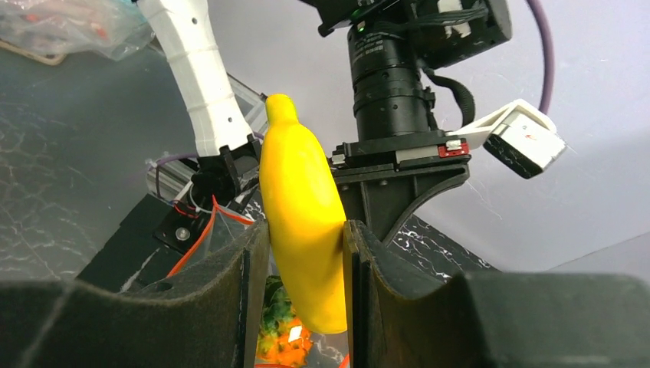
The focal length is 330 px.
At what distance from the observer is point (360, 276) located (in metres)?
0.090

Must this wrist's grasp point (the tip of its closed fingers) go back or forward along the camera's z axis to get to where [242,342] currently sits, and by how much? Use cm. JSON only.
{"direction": "back", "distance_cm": 6.0}

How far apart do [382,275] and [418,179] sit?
17.4 centimetres

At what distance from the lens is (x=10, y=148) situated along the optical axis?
1.447 ft

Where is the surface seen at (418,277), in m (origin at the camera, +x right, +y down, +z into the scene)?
(0.022, 0.022, 0.079)

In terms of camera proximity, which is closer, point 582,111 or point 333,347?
point 333,347

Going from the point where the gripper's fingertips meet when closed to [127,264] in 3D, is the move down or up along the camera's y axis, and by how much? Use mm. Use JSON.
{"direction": "down", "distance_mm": 84}

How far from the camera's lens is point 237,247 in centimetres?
10.6

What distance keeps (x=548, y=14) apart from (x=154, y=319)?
62.9cm

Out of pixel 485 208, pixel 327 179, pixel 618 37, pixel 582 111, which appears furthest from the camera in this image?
pixel 485 208

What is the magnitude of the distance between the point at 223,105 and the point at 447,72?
0.395 meters

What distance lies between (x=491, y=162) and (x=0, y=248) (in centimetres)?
78.6

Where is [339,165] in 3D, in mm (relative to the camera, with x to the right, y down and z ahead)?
(10, -16, 245)

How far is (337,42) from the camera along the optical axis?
61.1 cm

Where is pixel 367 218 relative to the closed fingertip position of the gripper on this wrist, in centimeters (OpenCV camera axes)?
(4.0, 0.7, 10.2)

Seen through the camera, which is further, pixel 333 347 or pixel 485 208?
pixel 485 208

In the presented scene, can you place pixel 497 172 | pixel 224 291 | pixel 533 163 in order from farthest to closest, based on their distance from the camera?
pixel 497 172, pixel 533 163, pixel 224 291

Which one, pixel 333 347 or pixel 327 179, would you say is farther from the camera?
pixel 333 347

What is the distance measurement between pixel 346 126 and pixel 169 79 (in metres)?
0.369

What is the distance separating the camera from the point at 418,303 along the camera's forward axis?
4.3 cm

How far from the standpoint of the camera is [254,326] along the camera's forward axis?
4.16 inches

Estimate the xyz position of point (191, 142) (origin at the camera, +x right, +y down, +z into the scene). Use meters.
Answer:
(-0.239, -0.079, 0.591)

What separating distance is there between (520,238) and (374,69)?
28.64 inches

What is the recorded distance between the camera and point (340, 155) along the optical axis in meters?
0.241

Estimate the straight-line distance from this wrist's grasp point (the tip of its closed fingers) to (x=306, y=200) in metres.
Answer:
0.016

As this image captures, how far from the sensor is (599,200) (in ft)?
2.192

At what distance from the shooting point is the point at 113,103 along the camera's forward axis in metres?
0.553
